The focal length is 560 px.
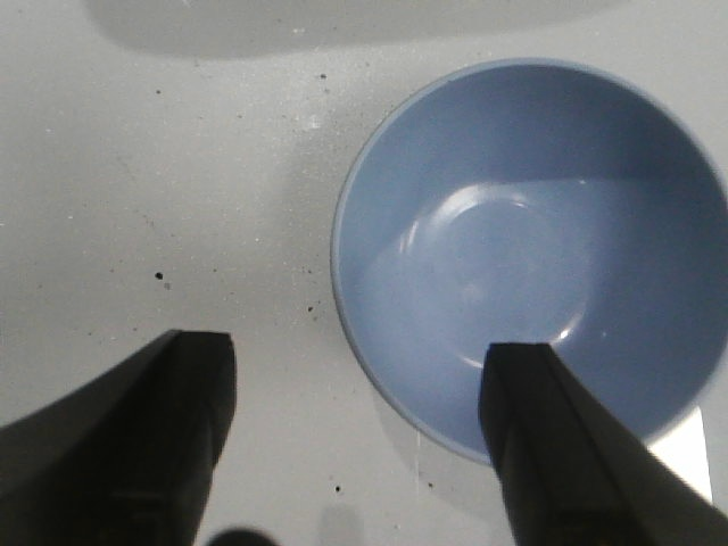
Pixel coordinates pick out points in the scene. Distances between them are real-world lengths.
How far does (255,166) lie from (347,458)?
0.13 meters

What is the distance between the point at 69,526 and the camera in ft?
0.22

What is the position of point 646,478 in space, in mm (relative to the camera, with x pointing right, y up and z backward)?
(37, -31, -75)

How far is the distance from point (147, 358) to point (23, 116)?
21.0cm

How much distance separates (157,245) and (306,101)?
0.301 ft

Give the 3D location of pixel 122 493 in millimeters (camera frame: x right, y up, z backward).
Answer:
(-31, -32, -73)

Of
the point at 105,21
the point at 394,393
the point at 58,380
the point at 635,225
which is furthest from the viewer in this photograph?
the point at 105,21

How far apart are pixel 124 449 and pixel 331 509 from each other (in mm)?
172

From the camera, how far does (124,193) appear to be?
0.816 ft

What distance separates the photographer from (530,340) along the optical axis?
236mm

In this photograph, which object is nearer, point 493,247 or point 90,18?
point 493,247

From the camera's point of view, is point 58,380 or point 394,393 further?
point 58,380

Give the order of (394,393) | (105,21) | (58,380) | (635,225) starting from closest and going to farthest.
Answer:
(394,393)
(635,225)
(58,380)
(105,21)

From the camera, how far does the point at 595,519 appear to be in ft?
0.23

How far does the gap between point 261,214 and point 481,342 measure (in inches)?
4.35

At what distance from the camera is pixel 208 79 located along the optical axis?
0.26m

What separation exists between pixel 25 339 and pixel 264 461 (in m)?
0.12

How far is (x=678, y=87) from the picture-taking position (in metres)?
0.25

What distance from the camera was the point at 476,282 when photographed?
0.783 feet

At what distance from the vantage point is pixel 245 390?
237 millimetres

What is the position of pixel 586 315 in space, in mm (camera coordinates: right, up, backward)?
(93, -29, -236)

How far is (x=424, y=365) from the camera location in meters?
0.22

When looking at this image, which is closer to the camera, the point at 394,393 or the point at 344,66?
the point at 394,393
